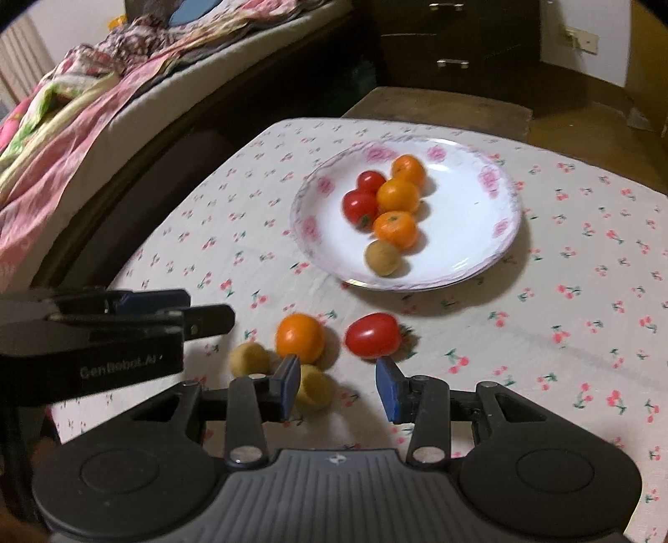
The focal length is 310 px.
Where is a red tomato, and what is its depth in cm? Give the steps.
Pixel: (372, 335)
Edges: (345, 346), (401, 327)
Size in the image = sqrt((401 - 345)^2 + (346 - 327)^2) = 59 px
Physical size ≈ 3.7 cm
Distance from the camera = focal length * physical size / size in the image = 310 * 3.7 / 59 = 19.4 cm
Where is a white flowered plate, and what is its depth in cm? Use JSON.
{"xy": [468, 234], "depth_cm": 23.3}
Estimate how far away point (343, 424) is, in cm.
18.5
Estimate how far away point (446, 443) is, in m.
0.06
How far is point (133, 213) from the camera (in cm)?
35.6
